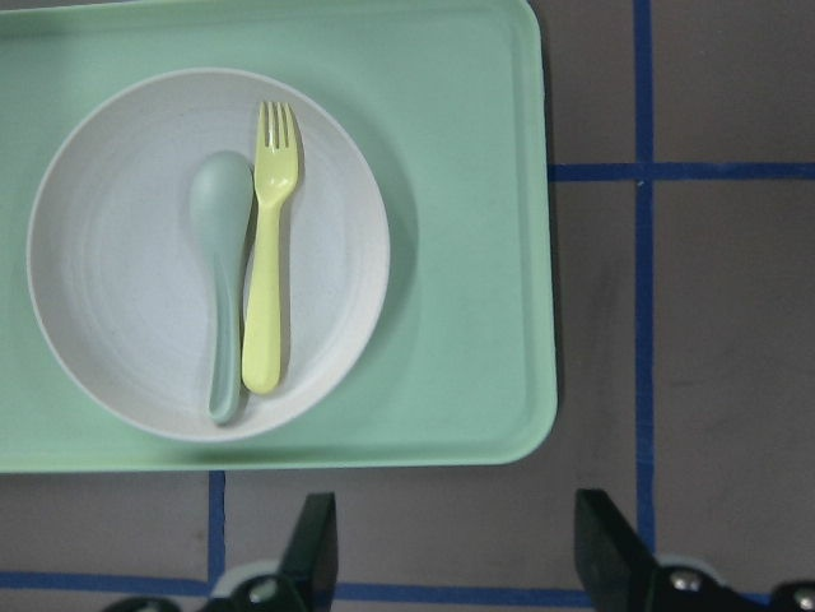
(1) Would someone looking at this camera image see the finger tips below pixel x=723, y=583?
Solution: No.
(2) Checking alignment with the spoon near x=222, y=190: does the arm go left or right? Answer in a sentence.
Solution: In the photo, the spoon is found to the left of the gripper.
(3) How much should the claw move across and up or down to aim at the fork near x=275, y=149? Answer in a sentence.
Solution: The horizontal and vertical correction to target the fork is 89 millimetres left and 128 millimetres up.
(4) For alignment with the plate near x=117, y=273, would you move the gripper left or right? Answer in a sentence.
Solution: Measured against the claw, the plate lies left.
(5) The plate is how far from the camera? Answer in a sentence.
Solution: As far as I can tell, the plate is 339 millimetres from the camera.
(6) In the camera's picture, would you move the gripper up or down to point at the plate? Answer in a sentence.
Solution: For the fingers to point right at the plate, the wrist-cam view says move up.
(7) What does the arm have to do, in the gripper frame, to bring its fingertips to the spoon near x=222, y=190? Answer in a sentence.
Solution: Measured from the fingertips in the gripper's own frame, the spoon near x=222, y=190 lies 119 millimetres left, 105 millimetres up and 183 millimetres forward.
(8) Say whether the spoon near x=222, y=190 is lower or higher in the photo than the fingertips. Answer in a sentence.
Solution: In the photo, the spoon near x=222, y=190 appears higher than the fingertips.
